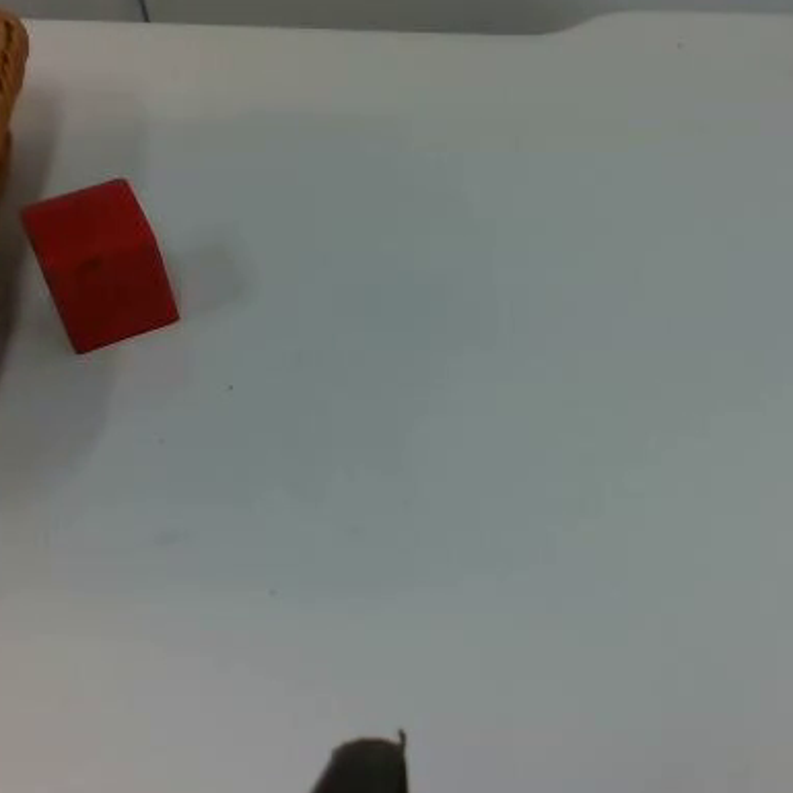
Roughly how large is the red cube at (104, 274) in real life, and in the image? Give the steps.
Physical size ≈ 6.6 cm
Edge pixels: (76, 193), (126, 339)
Size in the image = √((126 − 76)² + (339 − 193)²) = 154 px
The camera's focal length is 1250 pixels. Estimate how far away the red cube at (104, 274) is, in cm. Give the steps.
Distance from the camera = focal length × physical size ÷ size in the image = 1250 × 6.6 ÷ 154 = 53.6 cm
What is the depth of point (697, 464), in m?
0.51
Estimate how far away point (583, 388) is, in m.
0.54
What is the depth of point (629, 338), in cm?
55.6
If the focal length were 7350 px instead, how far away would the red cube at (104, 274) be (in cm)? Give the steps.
Distance from the camera = focal length × physical size ÷ size in the image = 7350 × 6.6 ÷ 154 = 315.0 cm
